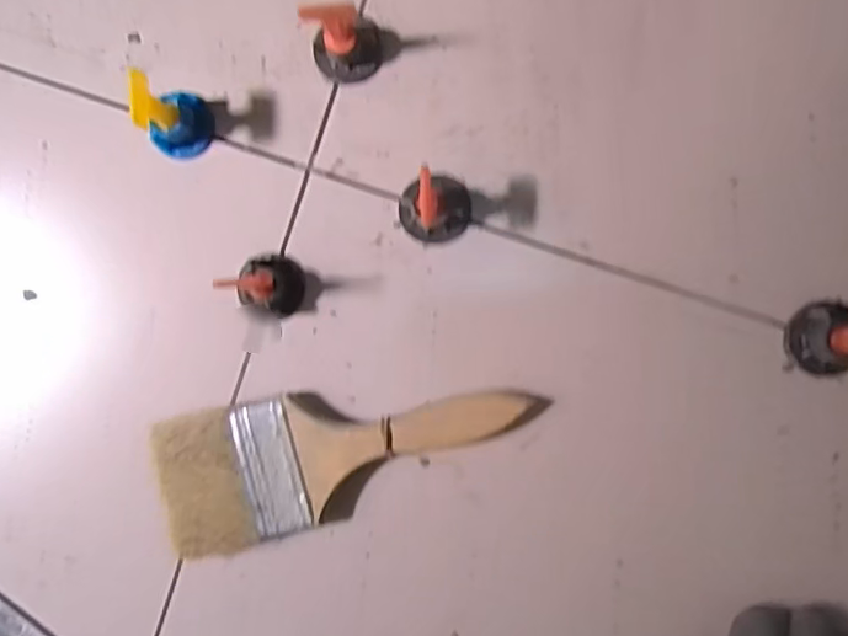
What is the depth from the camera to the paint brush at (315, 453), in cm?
35.2
